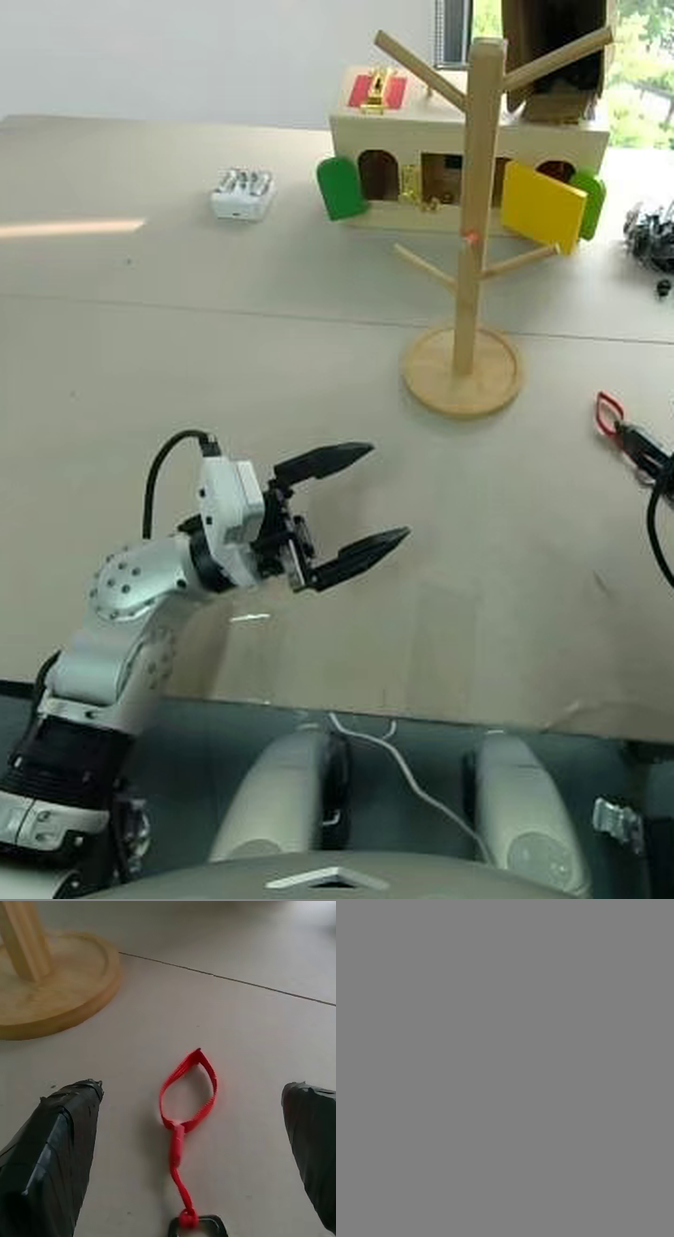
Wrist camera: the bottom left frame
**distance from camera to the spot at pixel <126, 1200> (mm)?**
around 140 millimetres

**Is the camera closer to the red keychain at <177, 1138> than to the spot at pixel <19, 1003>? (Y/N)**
Y

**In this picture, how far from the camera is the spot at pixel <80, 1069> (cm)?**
around 19.6 centimetres

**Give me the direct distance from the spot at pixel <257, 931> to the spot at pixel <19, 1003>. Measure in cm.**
around 22.1 centimetres

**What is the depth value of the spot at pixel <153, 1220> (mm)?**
around 135 millimetres

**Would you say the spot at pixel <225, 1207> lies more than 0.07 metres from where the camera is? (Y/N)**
Y

